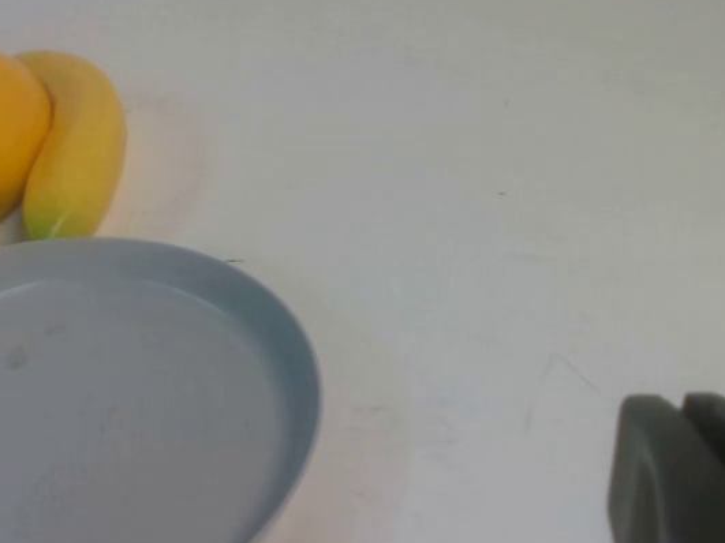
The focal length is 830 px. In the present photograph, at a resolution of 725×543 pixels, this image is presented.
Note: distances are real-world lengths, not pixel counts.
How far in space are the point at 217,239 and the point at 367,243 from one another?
7.5 centimetres

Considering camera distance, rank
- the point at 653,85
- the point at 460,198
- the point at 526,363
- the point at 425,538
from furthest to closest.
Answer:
the point at 653,85, the point at 460,198, the point at 526,363, the point at 425,538

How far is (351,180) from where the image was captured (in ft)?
1.509

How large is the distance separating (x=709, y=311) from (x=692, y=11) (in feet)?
1.258

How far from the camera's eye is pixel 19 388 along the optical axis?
1.067ft

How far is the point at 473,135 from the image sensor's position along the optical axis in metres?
0.508

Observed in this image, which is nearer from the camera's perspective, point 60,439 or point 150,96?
point 60,439

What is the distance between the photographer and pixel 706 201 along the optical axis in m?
0.466

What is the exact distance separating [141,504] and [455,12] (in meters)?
0.482

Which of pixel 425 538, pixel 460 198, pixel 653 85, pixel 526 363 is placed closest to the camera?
pixel 425 538

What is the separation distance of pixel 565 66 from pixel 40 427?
0.433 meters

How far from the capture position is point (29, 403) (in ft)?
1.048

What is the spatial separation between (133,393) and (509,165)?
10.27 inches

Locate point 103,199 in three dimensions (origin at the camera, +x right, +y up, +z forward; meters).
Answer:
(-0.119, 0.033, 0.386)

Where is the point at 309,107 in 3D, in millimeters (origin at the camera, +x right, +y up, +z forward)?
(-33, 102, 521)

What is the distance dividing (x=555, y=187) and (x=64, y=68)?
0.899ft

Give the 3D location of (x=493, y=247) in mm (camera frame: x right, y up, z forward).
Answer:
(67, 12, 422)

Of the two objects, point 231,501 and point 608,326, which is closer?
point 231,501

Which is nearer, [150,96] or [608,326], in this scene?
[608,326]

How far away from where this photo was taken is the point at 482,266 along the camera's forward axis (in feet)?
1.343

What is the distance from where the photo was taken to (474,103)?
0.540 meters

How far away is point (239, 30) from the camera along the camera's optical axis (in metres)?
0.601

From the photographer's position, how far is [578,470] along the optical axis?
0.316 metres
